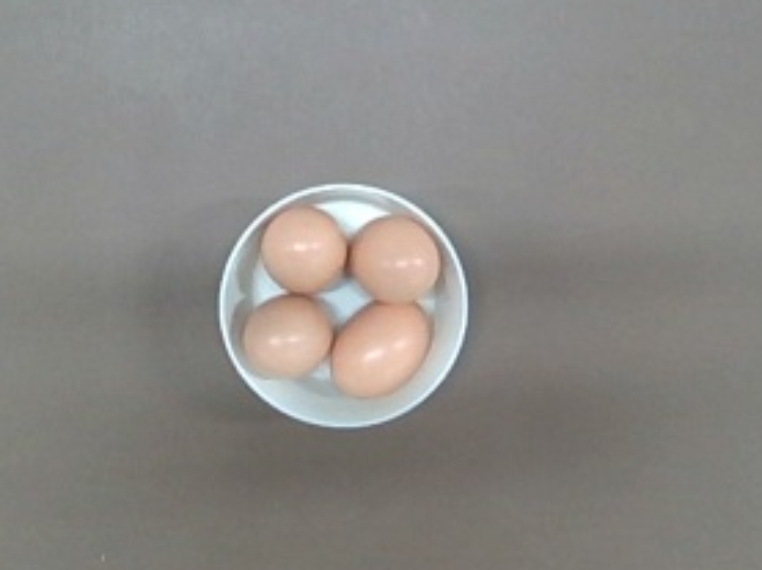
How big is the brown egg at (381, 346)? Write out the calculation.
True span ≈ 5.4 cm
Opposite edges: (339, 389), (419, 309)
Span in pixels = √((419 − 339)² + (389 − 309)²) = 113 px
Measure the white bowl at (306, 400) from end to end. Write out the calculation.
True span ≈ 12.0 cm
Opposite edges: (218, 307), (466, 307)
Span in pixels = 466 − 218 = 248 px
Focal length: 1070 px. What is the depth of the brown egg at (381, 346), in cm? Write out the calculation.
Depth = focal length × true span ÷ span in pixels = 1070 × 5.4 ÷ 113 = 51.1 cm
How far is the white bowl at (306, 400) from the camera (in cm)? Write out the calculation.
Depth = focal length × true span ÷ span in pixels = 1070 × 12.0 ÷ 248 = 51.8 cm
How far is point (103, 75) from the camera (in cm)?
53.8
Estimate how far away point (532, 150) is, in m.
0.545
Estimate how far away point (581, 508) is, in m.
0.573
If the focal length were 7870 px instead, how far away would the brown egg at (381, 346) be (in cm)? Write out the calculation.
Depth = focal length × true span ÷ span in pixels = 7870 × 5.4 ÷ 113 = 376.1 cm
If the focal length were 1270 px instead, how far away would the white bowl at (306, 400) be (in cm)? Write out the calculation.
Depth = focal length × true span ÷ span in pixels = 1270 × 12.0 ÷ 248 = 61.5 cm
